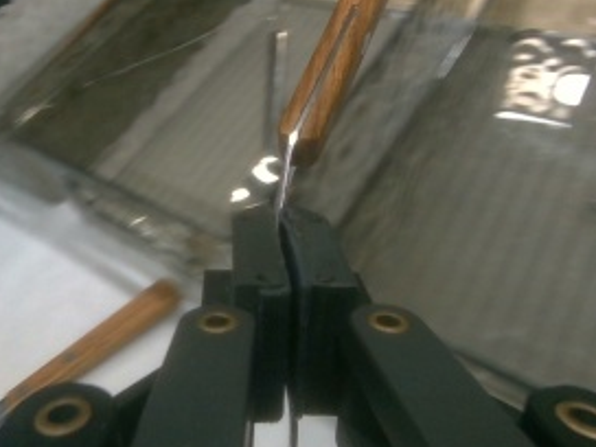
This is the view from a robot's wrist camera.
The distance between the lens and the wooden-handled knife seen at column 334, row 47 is 0.12 m.
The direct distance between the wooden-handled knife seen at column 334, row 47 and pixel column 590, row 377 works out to 0.17 m.
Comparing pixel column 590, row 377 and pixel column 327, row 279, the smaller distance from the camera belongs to pixel column 327, row 279.
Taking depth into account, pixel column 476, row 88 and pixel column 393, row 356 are 0.27 m apart.
